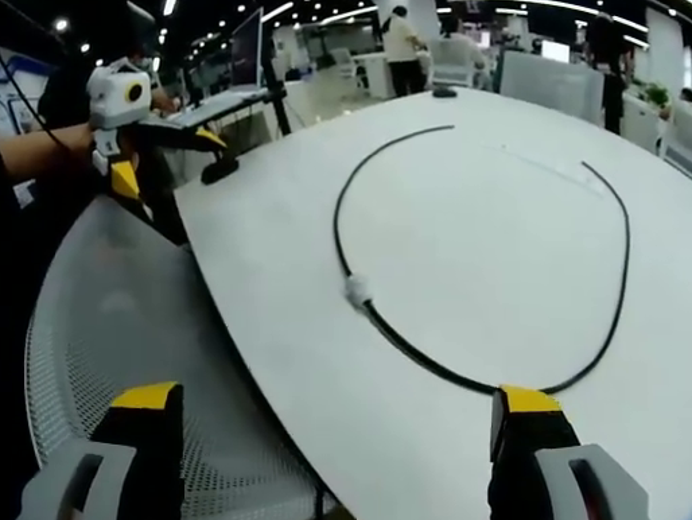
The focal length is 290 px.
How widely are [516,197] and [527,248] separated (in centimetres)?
12.0

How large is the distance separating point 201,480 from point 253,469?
0.152ft

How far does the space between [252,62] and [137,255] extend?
617 millimetres

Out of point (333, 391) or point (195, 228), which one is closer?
point (333, 391)

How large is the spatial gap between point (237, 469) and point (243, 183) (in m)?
0.52

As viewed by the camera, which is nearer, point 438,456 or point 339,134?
point 438,456

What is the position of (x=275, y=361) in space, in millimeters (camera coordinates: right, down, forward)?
(-63, 93, 242)

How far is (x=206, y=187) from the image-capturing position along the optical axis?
57.2 centimetres

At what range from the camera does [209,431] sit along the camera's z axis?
0.17 m

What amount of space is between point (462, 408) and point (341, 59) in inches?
207.81

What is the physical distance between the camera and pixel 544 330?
0.21 meters

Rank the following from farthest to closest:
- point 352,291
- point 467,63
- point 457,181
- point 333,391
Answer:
point 467,63
point 457,181
point 352,291
point 333,391

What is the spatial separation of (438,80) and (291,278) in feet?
10.21

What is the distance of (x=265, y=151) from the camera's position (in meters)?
0.67

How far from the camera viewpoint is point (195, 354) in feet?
0.83

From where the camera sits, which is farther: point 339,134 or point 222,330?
point 339,134

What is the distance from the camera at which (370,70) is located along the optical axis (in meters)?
3.63

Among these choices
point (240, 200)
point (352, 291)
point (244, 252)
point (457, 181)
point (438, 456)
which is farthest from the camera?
point (240, 200)

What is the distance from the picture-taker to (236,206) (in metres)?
0.47

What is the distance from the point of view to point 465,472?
0.483 ft

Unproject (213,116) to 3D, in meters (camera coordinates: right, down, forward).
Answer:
(-0.331, -0.364, 0.600)

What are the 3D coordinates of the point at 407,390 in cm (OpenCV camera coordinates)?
(5.0, 10.3, 20.6)

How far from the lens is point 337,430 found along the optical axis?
0.620ft
